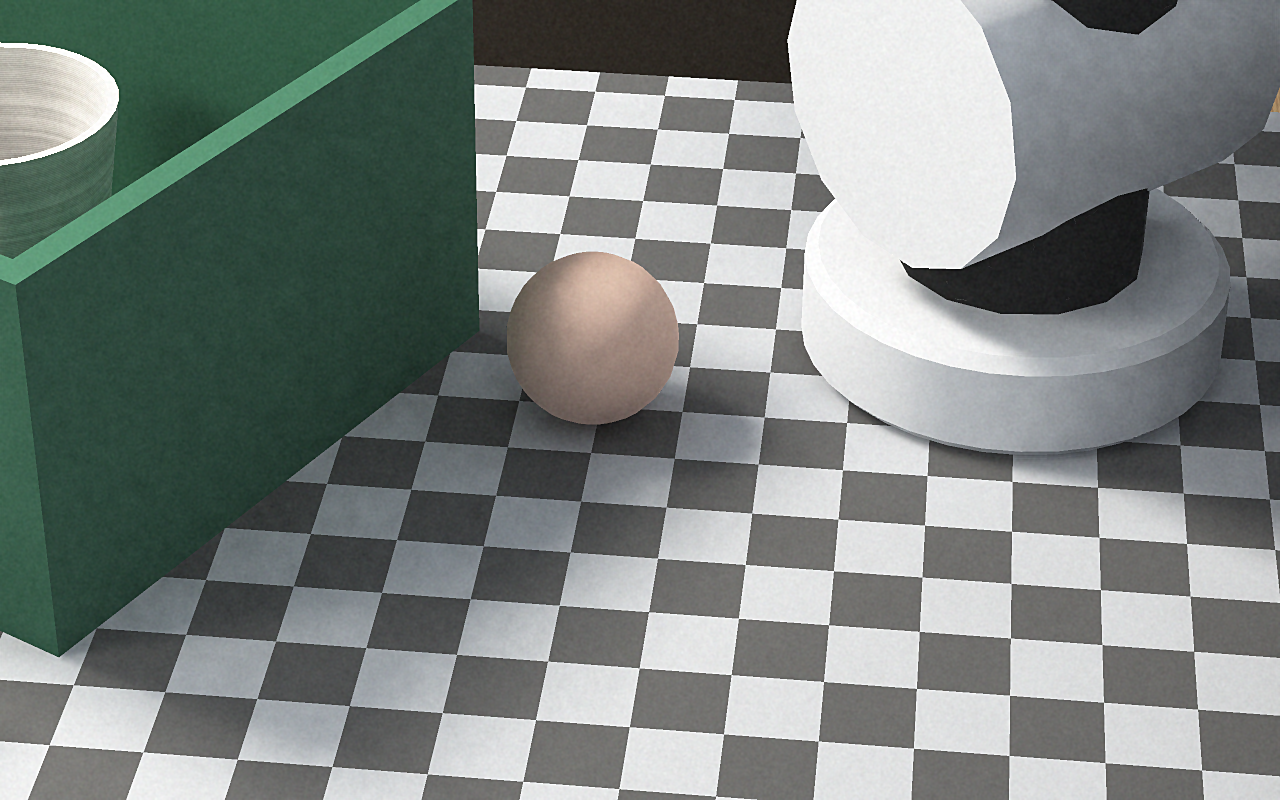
| point 762,518 range from camera (centimetres) | 92.2 |
| depth to the ball at 592,338 (centimetres) | 92.8 |
| camera range to point 321,261 (centimetres) | 91.5 |
| camera depth of point 1082,720 (centimetres) | 84.7 |
| point 912,351 distance from viewpoint (centimetres) | 93.9 |
| range to point 859,131 (centimetres) | 93.7 |
